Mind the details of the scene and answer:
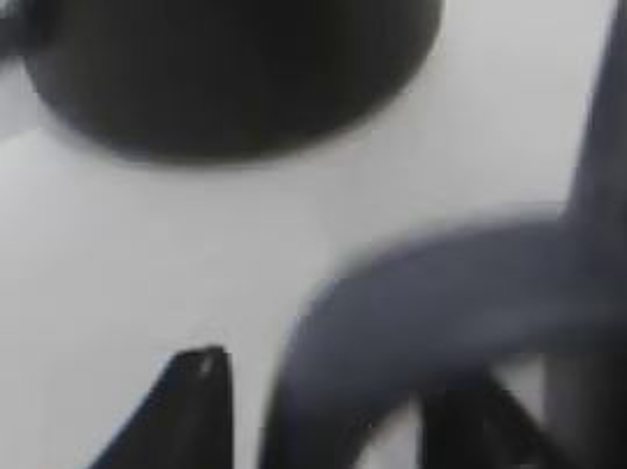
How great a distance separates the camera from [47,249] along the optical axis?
8.19 inches

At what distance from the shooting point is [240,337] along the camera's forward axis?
0.186m

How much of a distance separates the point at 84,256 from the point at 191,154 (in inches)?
1.12

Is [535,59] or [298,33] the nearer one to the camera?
[298,33]

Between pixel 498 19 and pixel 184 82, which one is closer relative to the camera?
pixel 184 82

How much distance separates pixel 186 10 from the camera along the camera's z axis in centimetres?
19.7

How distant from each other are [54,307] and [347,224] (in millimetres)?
53

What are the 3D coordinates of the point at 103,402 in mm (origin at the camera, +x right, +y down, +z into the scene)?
(-33, 26, 180)

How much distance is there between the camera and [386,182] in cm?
21.0

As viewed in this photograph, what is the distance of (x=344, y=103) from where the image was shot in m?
0.216

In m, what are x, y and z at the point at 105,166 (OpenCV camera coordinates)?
(-0.041, -0.013, 0.224)

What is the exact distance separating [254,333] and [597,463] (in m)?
0.089

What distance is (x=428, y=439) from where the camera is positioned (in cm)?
11.0

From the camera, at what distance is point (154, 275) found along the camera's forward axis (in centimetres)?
20.0

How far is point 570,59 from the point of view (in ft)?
0.762

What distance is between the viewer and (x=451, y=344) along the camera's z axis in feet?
0.325

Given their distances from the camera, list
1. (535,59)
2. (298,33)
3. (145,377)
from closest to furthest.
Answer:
(145,377), (298,33), (535,59)

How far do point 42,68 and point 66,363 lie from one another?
0.065m

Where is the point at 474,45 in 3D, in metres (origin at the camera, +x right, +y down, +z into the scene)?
(0.034, -0.040, 0.239)

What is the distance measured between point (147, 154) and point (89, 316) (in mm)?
40

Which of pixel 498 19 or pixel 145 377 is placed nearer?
pixel 145 377

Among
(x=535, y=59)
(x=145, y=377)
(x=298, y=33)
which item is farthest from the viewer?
(x=535, y=59)

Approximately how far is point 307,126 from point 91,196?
0.142 ft
